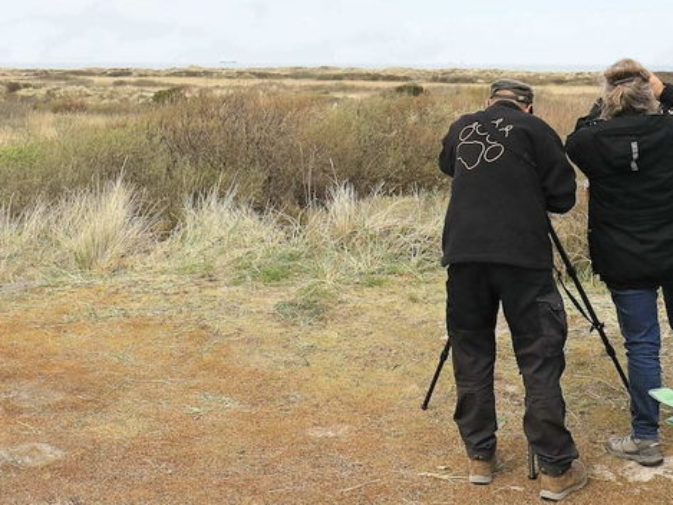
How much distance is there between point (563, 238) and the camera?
8938 millimetres

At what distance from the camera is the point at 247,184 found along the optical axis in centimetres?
1155

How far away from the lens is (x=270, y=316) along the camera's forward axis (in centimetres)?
691

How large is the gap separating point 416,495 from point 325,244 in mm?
5366

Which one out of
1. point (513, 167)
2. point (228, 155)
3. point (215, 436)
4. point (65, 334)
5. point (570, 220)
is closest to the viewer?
point (513, 167)

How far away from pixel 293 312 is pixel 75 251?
9.39 feet

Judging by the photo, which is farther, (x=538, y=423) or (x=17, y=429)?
(x=17, y=429)

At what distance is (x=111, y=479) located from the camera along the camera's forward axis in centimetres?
414

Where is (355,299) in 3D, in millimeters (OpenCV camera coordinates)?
(151, 376, 7356)

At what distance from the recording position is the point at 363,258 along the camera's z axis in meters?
8.34

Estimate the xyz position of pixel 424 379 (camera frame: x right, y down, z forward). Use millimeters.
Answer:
(534, 774, 5561)

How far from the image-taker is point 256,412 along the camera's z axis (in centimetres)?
503

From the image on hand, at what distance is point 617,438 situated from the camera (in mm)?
4394

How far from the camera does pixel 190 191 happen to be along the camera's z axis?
1140 cm

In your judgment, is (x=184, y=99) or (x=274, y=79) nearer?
(x=184, y=99)

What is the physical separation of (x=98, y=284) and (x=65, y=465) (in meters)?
3.72

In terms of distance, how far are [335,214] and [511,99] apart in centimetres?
596

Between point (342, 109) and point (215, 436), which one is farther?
point (342, 109)

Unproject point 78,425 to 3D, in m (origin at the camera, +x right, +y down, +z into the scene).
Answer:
(-1.35, 0.91, 4.80)

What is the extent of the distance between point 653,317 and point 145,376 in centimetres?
307

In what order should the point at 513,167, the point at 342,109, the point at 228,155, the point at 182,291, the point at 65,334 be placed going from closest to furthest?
the point at 513,167, the point at 65,334, the point at 182,291, the point at 228,155, the point at 342,109

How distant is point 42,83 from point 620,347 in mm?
59772

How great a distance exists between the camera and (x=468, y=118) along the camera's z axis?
12.5ft
